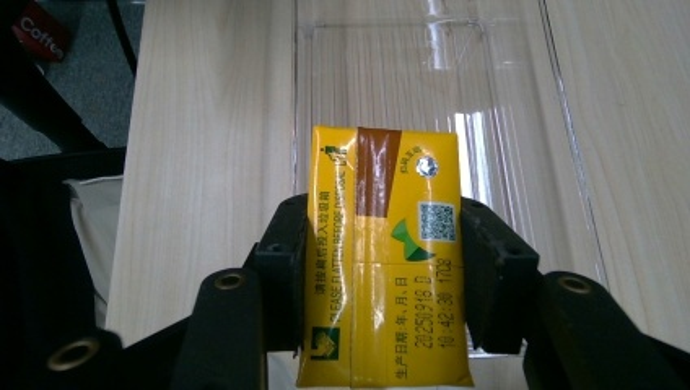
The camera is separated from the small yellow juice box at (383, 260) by 7.2cm.
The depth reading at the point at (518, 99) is 28.6cm.
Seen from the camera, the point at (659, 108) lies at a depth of 28.7cm.
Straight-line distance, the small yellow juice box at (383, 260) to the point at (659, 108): 34.0cm.
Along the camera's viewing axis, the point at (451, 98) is 28.6cm out.
